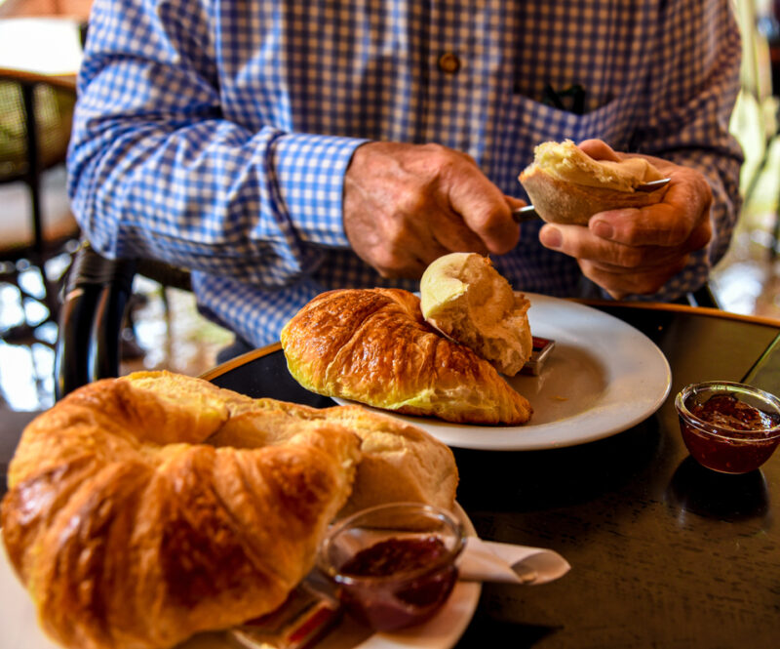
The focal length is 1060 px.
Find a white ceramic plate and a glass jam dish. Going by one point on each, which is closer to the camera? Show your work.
White ceramic plate: pixel (572, 384), depth: about 68.1 cm
Glass jam dish: pixel (393, 563), depth: about 47.2 cm
Comparison: 47.2 < 68.1
Closer: glass jam dish
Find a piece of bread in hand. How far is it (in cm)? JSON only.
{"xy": [585, 182], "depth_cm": 67.8}
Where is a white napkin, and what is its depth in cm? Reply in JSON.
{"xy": [509, 563], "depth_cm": 47.8}
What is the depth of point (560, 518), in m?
0.55
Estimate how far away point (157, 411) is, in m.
0.49
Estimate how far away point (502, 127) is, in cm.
91.4
